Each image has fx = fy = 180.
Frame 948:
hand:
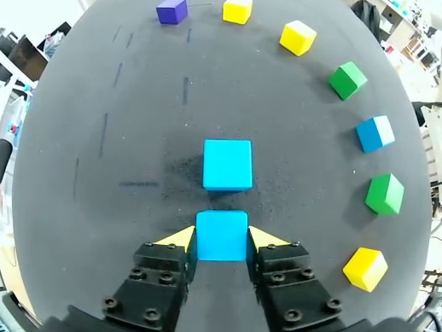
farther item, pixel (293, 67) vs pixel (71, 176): pixel (293, 67)
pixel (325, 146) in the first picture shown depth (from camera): 14.6 cm
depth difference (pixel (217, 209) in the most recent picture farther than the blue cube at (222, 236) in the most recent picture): 3.6 cm
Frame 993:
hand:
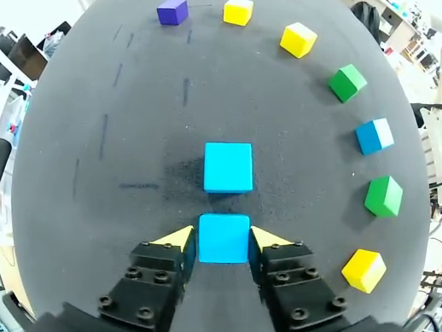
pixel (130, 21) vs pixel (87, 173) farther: pixel (130, 21)
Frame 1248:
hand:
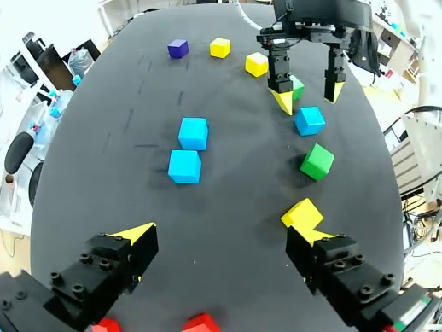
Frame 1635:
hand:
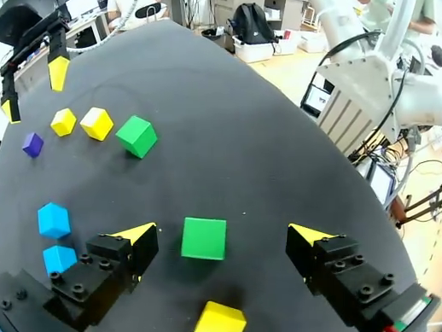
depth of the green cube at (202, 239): 12.0 cm
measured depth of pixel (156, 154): 18.9 cm
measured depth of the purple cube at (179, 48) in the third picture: 29.5 cm
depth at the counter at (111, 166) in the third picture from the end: 14.0 cm
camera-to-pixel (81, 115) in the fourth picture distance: 22.6 cm
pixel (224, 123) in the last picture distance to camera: 20.9 cm
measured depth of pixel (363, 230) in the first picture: 12.8 cm
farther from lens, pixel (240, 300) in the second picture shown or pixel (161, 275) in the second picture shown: pixel (240, 300) in the second picture shown
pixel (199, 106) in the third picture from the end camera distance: 15.4 cm
